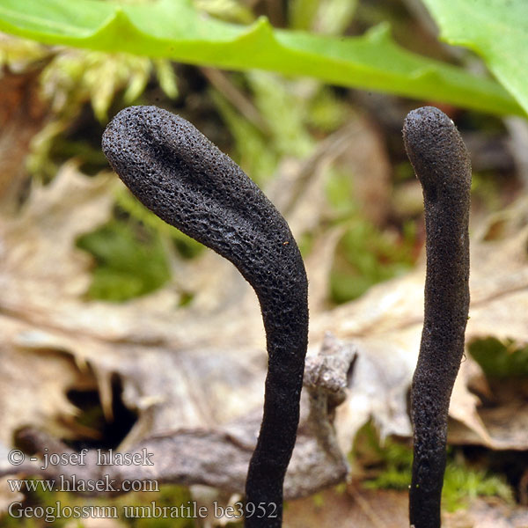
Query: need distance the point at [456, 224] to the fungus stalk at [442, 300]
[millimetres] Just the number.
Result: 8
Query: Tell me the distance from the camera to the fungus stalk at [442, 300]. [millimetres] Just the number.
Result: 95
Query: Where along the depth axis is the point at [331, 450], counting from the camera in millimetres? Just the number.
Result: 111
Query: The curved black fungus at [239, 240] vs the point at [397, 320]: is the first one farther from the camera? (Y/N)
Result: N
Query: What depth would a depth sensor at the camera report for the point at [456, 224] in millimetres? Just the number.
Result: 92
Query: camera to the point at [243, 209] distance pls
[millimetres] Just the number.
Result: 94
